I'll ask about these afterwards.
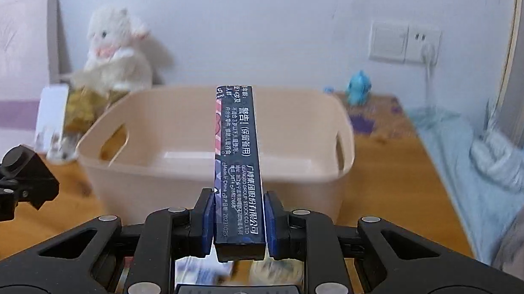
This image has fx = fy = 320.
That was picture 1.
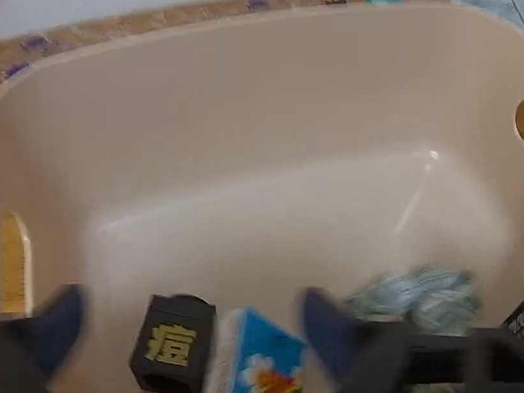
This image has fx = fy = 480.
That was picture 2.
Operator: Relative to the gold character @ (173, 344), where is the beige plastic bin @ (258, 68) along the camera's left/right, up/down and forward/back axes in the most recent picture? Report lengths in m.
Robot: Right 0.045 m, up 0.136 m and forward 0.048 m.
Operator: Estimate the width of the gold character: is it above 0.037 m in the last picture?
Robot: No.
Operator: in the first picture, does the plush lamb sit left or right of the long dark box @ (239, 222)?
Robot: Left.
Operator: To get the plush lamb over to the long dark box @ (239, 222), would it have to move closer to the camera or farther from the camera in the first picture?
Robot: Closer.
